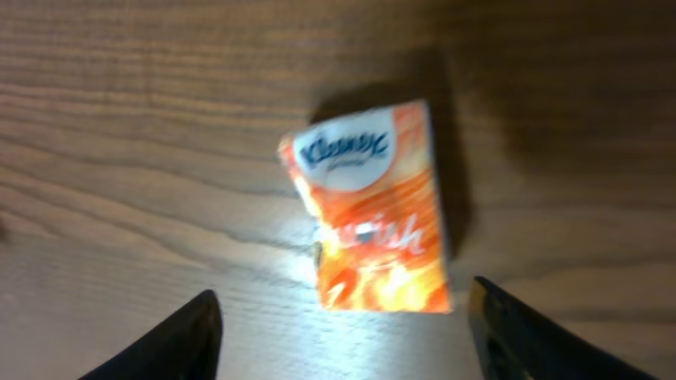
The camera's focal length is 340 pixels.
[request] Is the red packet more than 3 cm wide, edge to edge?
[reply] yes
[request] Compute the real length of the red packet. (Unit: centimeters) Digits only.
[reply] 7.0
[request] The red packet — depth, in centimeters? Digits only.
[reply] 11.5
